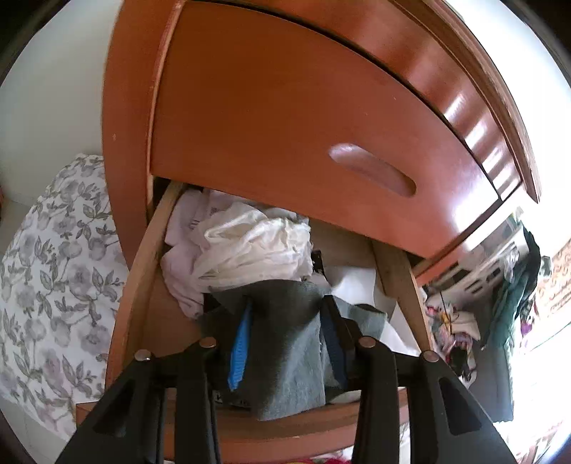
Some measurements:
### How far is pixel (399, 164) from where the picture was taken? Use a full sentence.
The distance between the lens and pixel (399, 164) is 16.0 cm.

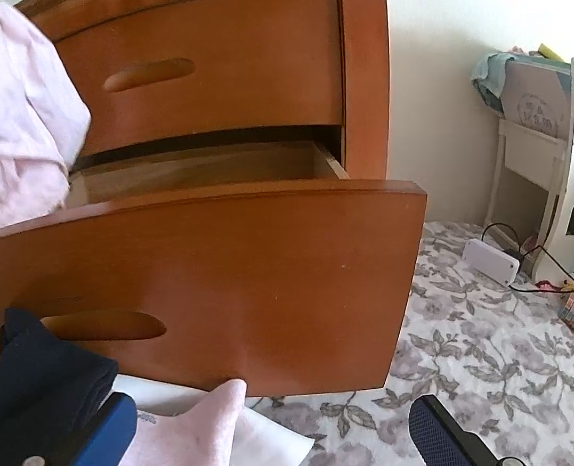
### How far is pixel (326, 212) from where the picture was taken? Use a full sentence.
The distance between the lens and pixel (326, 212) is 14.7 cm.

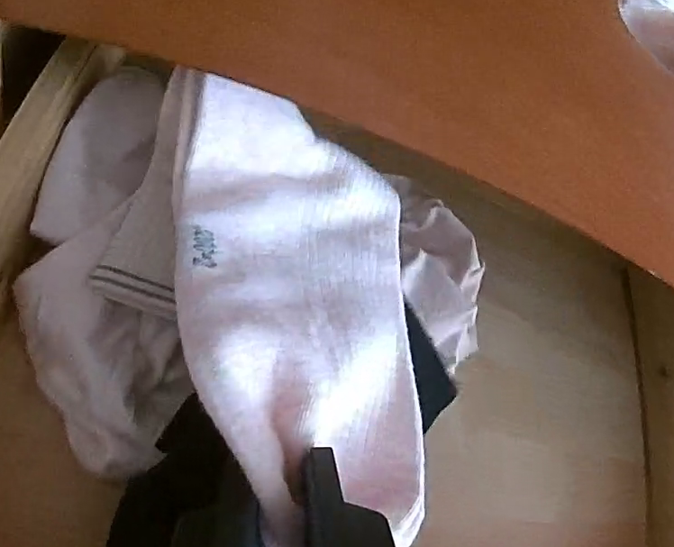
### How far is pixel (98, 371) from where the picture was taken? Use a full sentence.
The distance between the lens and pixel (98, 371) is 14.8 cm.

